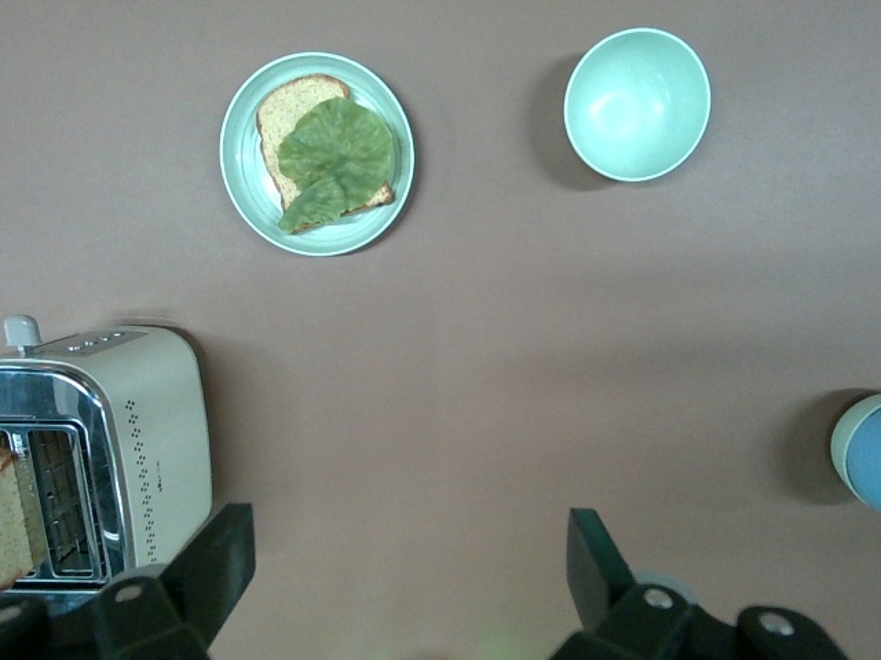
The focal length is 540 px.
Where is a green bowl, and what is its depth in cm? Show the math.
Pixel: (638, 92)
Opposite edges: (637, 29), (637, 180)
Size in the image = 180 - 29 = 151 px
Physical size: about 13.4 cm
Distance from the camera = focal length * physical size / size in the image = 540 * 13.4 / 151 = 47.9 cm
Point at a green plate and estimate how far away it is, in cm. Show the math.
Pixel: (252, 191)
Opposite edges: (317, 52), (317, 255)
Size in the image = 255 - 52 = 203 px
Physical size: about 19.9 cm
Distance from the camera = focal length * physical size / size in the image = 540 * 19.9 / 203 = 52.9 cm
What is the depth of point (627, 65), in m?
0.517
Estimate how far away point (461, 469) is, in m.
0.629
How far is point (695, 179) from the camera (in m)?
0.555
